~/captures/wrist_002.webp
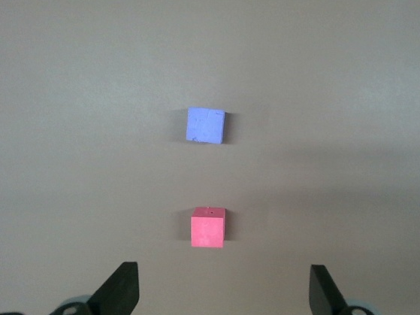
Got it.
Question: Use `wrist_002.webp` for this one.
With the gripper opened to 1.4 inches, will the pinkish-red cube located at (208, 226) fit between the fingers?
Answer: nope

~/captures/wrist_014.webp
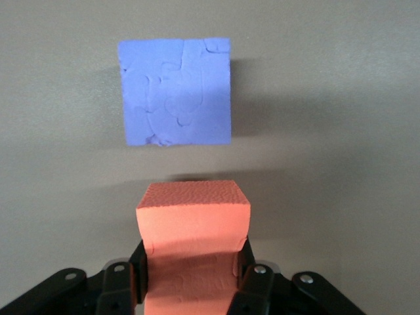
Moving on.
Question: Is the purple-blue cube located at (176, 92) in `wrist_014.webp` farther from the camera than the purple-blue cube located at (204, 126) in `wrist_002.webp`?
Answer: nope

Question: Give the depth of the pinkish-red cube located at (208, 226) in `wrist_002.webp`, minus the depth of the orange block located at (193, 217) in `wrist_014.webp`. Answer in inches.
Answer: 16.2 inches

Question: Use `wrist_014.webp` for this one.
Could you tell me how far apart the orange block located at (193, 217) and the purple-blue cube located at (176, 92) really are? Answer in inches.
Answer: 2.7 inches

